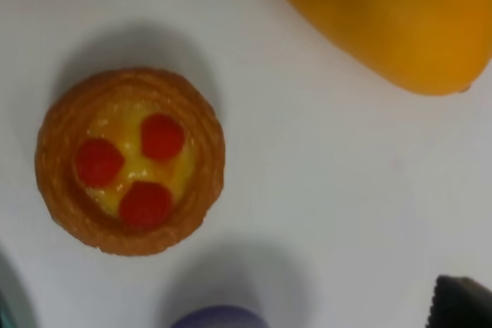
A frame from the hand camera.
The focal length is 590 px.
Would you mind estimating how wide the tart is? A rough figure will do. Tell me briefly.
Answer:
My estimate is 3 inches.
